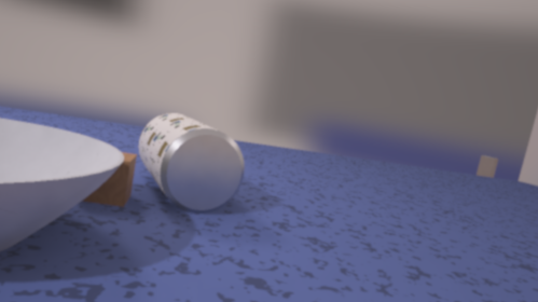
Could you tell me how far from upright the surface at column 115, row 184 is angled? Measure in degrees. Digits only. 0
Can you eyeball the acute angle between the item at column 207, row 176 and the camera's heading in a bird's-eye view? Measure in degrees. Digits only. 27
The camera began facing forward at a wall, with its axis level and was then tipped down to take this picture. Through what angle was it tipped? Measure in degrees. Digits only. 6
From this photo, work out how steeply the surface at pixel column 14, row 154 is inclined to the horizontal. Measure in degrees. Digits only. 47
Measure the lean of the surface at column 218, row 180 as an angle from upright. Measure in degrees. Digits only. 0
